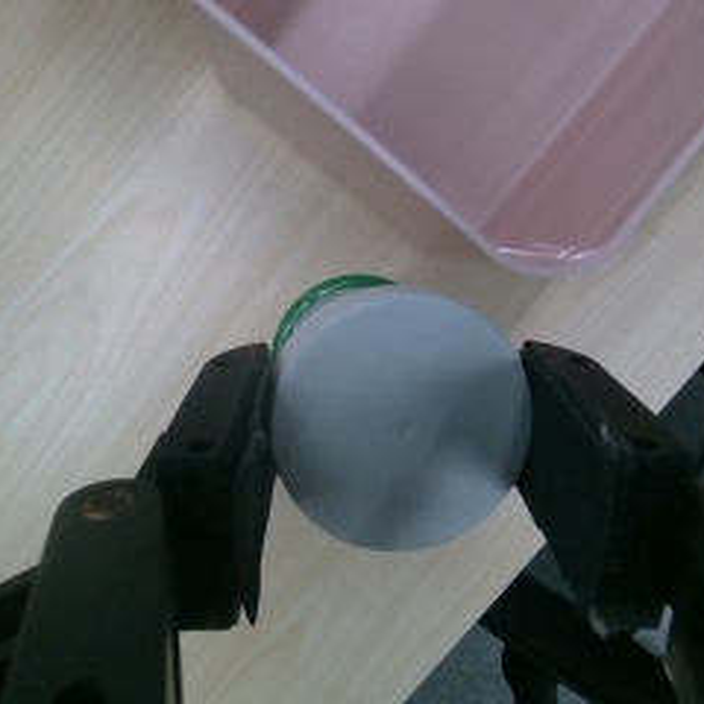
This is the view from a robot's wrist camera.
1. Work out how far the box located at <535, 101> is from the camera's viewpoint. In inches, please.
11.2
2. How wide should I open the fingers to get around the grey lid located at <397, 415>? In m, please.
0.039
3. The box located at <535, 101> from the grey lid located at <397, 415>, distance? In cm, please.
24.1
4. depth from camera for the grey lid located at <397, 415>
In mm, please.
94
